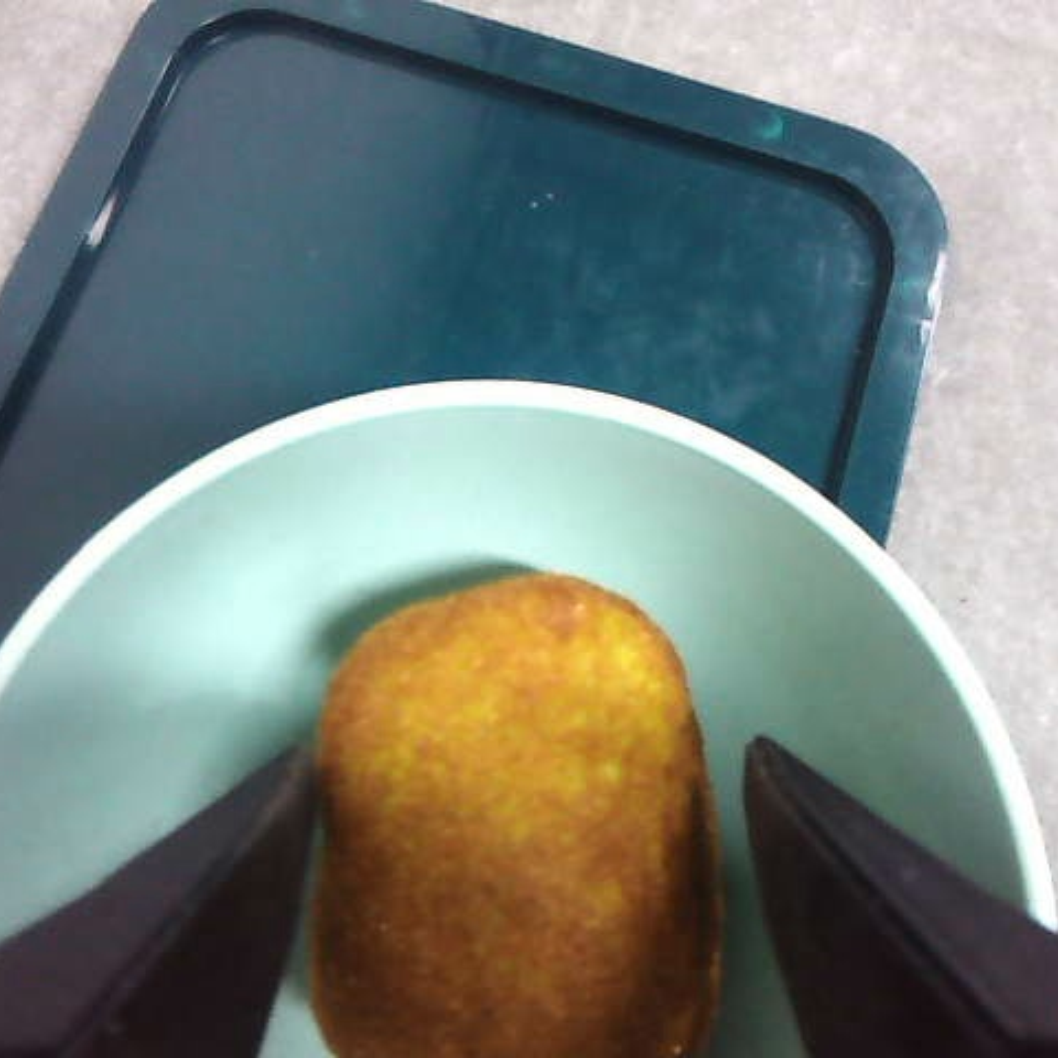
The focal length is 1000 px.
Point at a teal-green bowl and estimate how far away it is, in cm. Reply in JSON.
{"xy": [164, 638], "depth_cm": 12.7}
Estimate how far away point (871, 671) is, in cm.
12.1
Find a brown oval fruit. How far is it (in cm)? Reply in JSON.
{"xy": [519, 840], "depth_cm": 11.7}
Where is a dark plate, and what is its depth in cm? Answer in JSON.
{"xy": [472, 243], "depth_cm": 19.5}
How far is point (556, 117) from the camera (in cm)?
20.3
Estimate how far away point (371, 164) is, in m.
0.199
